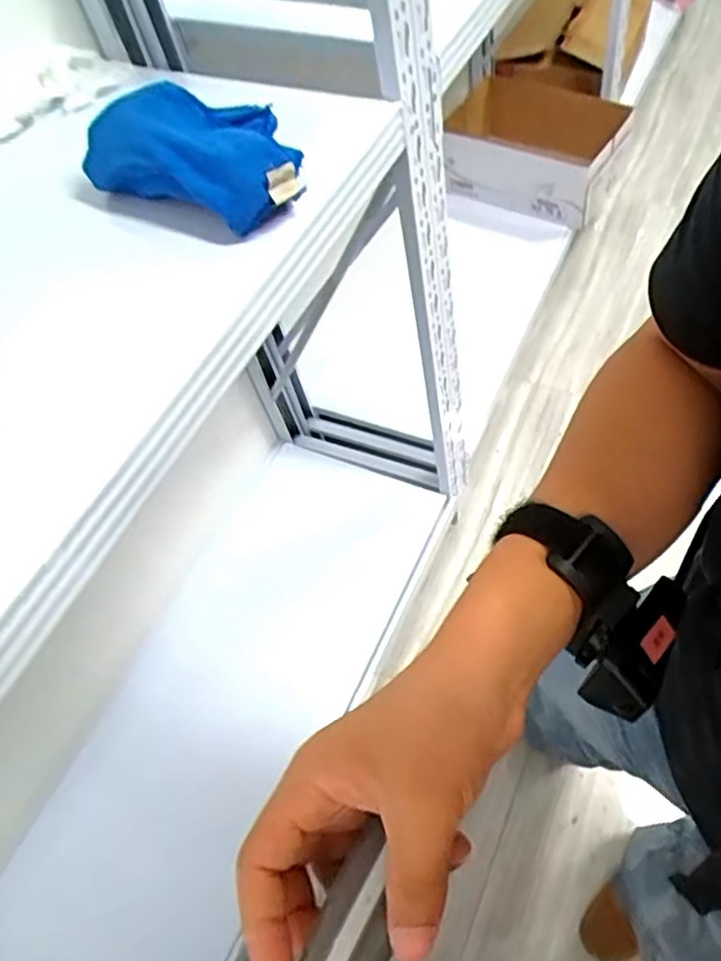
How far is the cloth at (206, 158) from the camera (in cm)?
62.7
